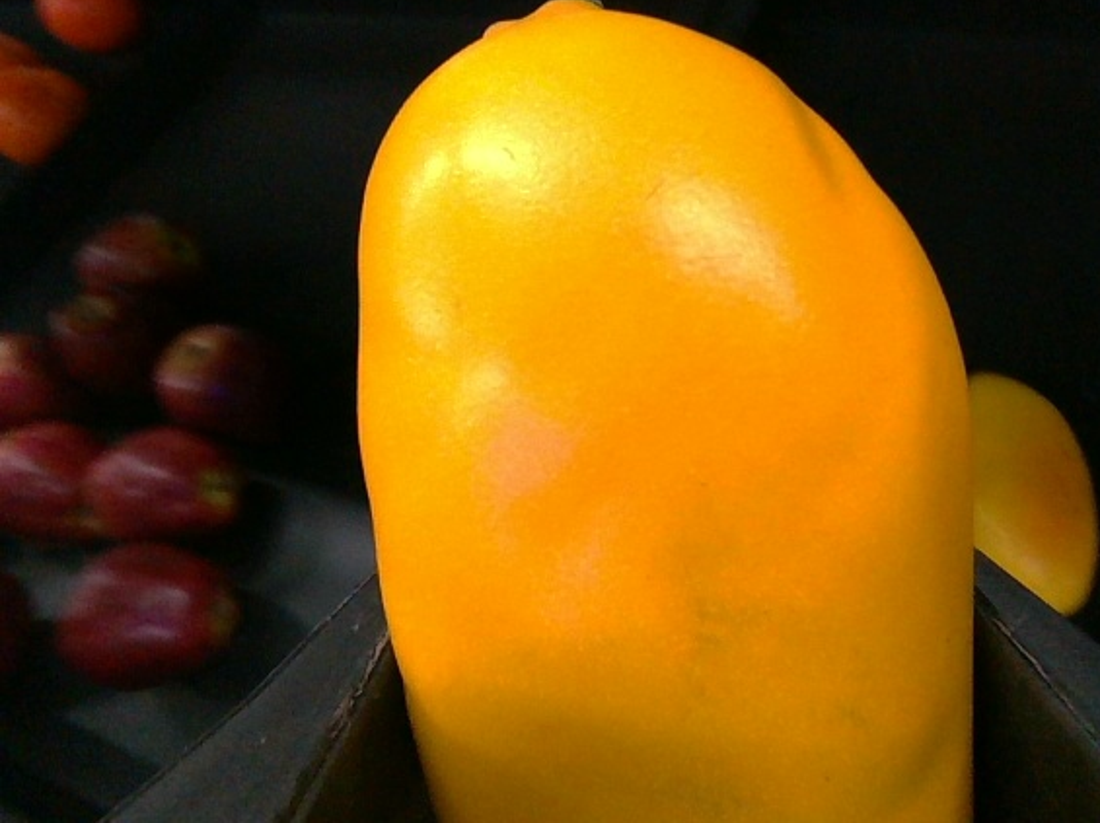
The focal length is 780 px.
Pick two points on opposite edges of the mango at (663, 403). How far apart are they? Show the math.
True span ≈ 5.6 cm
Endpoints: (359, 403), (968, 403)
Span in the image = 968 − 359 = 609 px
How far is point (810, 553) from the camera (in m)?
0.062
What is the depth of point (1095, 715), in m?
0.065
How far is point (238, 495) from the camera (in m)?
0.474
